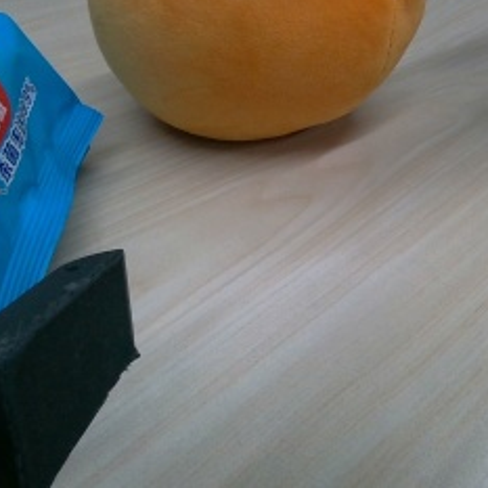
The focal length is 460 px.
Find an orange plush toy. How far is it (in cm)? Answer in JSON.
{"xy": [248, 61], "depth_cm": 17.3}
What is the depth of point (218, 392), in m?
0.137
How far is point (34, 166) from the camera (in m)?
0.155
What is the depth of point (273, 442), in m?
0.128
